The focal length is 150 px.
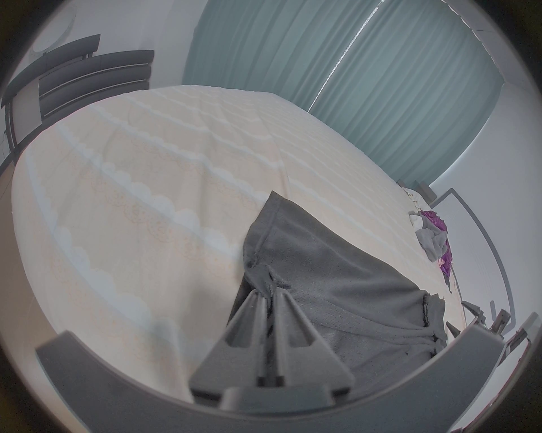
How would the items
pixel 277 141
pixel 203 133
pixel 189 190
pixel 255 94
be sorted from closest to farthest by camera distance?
pixel 189 190, pixel 203 133, pixel 277 141, pixel 255 94

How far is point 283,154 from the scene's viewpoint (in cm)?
26.7

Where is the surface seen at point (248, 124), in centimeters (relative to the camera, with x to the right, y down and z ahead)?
(-4.9, -20.0, 28.2)

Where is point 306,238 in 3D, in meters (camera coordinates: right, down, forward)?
(0.034, 0.021, 0.137)

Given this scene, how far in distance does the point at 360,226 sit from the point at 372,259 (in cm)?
8.5

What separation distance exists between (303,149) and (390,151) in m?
1.553

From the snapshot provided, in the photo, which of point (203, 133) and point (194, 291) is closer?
point (194, 291)

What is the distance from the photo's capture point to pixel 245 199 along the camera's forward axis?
0.523 feet

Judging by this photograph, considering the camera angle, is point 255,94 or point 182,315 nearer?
point 182,315

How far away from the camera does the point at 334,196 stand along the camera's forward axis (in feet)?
0.849

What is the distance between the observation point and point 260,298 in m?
0.077

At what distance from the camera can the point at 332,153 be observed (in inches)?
17.60

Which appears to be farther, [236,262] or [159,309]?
[236,262]

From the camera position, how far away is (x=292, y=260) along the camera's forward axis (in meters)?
0.119

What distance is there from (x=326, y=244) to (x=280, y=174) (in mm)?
118

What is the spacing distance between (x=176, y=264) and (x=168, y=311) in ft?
0.104

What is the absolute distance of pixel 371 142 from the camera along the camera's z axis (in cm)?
121.7

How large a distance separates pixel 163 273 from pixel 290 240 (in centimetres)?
10.2

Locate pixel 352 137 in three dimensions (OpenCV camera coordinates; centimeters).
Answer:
(83.2, -80.2, 125.5)

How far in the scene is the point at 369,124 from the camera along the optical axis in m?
1.107

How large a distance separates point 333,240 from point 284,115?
0.556m

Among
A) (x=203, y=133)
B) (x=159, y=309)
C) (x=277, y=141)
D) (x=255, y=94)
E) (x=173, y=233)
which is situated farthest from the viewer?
(x=255, y=94)

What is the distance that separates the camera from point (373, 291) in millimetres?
139
